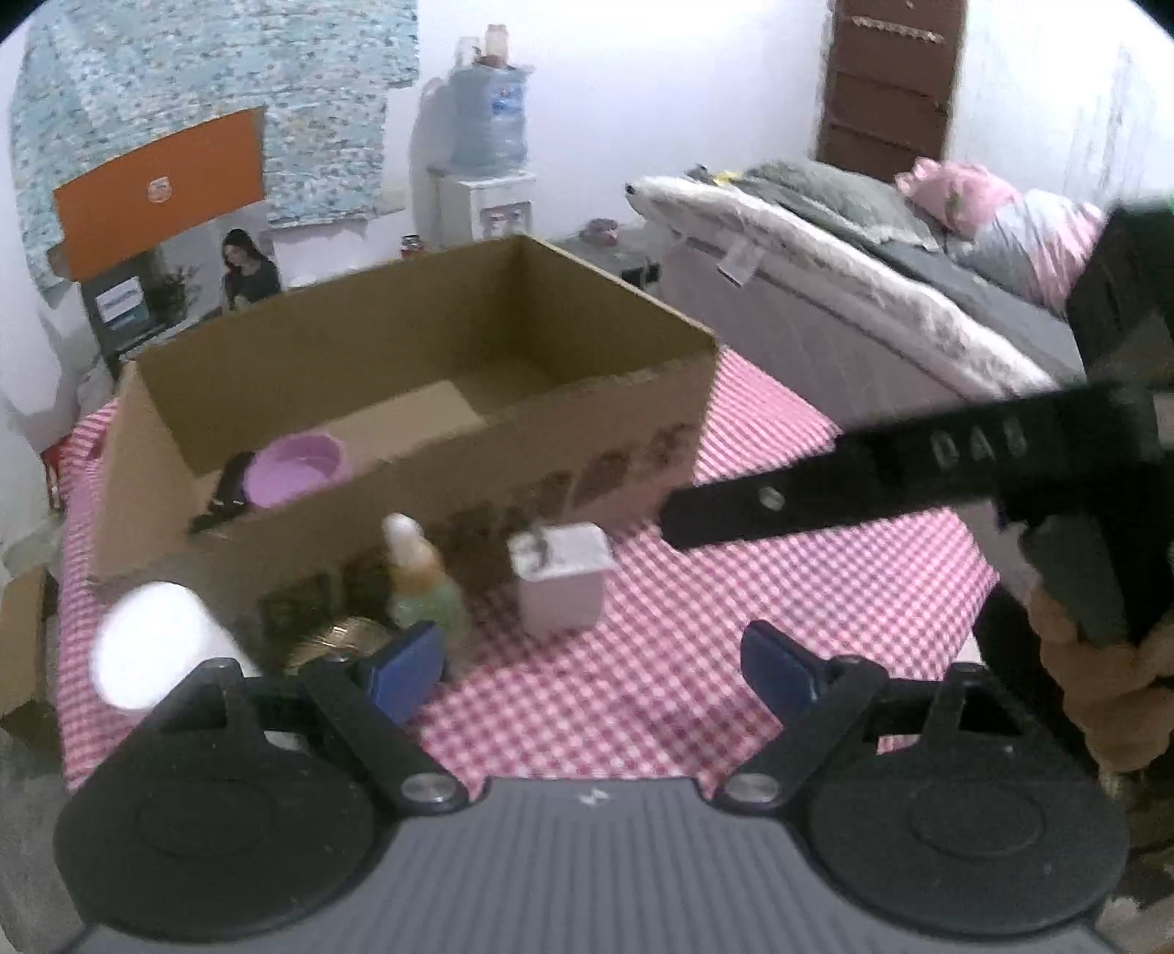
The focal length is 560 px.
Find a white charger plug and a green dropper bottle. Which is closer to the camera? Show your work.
White charger plug: at (562, 588), depth ≈ 25.1 cm
Green dropper bottle: at (422, 579), depth ≈ 20.7 cm
Comparison: 20.7 < 25.1
Answer: green dropper bottle
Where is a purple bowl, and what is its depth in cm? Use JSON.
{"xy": [293, 469], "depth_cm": 34.6}
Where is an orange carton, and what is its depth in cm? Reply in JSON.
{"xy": [162, 185], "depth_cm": 68.3}
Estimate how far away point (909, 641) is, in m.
0.274
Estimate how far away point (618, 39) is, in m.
1.526
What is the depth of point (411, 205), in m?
1.632
